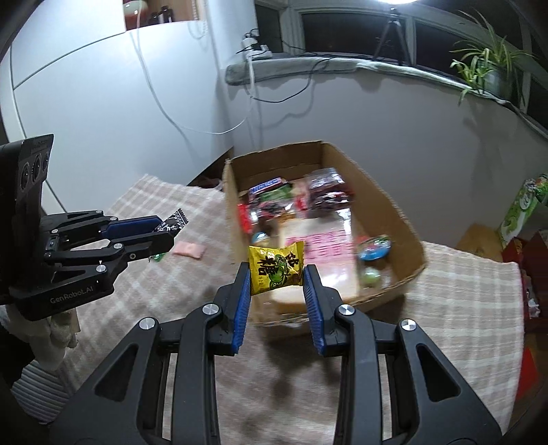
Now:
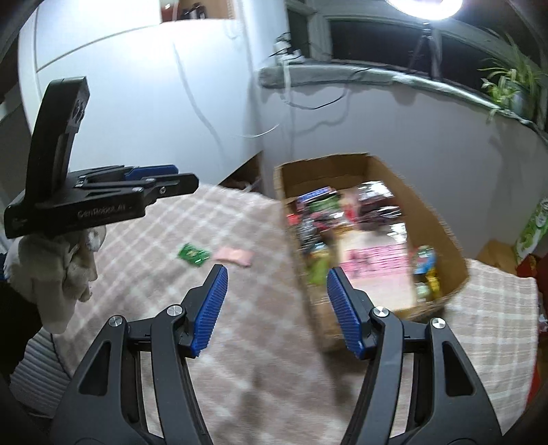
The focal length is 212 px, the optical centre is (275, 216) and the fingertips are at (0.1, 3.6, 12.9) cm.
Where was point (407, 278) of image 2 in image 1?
[350, 265]
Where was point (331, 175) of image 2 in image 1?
[285, 165]
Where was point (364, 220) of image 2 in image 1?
[310, 208]
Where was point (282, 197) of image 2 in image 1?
[232, 190]
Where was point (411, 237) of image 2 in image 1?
[361, 222]
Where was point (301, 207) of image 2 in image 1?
[252, 199]
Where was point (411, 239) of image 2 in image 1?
[361, 224]
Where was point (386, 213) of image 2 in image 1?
[331, 199]
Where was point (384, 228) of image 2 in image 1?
[332, 214]
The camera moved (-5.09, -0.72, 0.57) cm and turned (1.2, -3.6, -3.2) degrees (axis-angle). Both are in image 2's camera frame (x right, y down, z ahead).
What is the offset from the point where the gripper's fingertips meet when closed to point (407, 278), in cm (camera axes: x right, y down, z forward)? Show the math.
Match in image 1: (350, 265)
Lens distortion: too large to triangulate
Estimated depth ≈ 16.9 cm
Right of the camera ≈ 12.7 cm
Down from the camera ≈ 6.0 cm
Offset = (right, down, depth) − fingertips = (12.7, 6.0, 16.9) − (0.1, 3.6, 12.9) = (12.6, 2.4, 4.0) cm
Would closing now pinch that exact spot? no
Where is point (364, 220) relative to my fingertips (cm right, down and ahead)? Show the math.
Match in image 1: (310, 208)
Lens distortion: too large to triangulate
Estimated depth ≈ 25.3 cm
Right of the camera ≈ 11.4 cm
Down from the camera ≈ 0.6 cm
Offset = (right, down, depth) − fingertips = (11.4, 0.6, 25.3) − (0.1, 3.6, 12.9) = (11.3, -3.0, 12.4) cm
Would closing now pinch that exact spot? no
